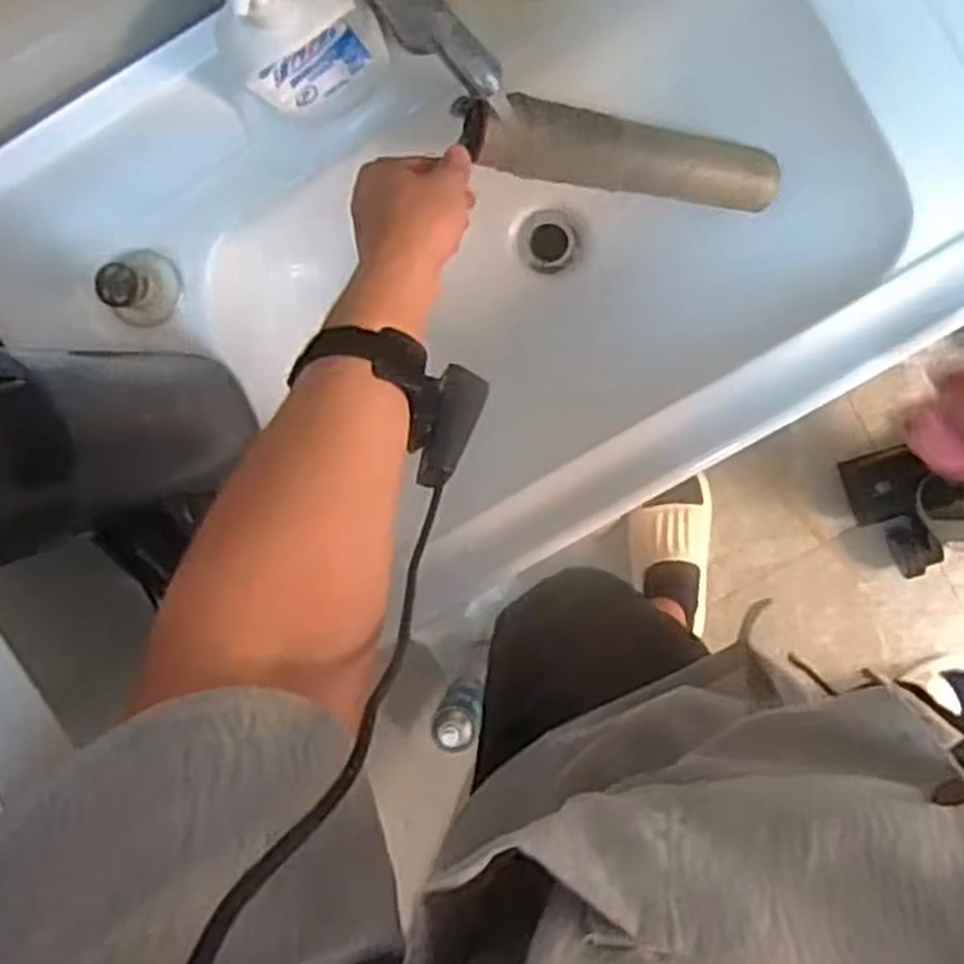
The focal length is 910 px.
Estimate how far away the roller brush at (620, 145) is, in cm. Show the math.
Edge pixels: (461, 123), (775, 193)
Real span parallel to the image plane ≈ 24.8 cm
Span in pixels = √((775 − 461)² + (193 − 123)²) = 322 px
Depth = focal length × real span ÷ span in pixels = 910 × 24.8 ÷ 322 = 70.1 cm
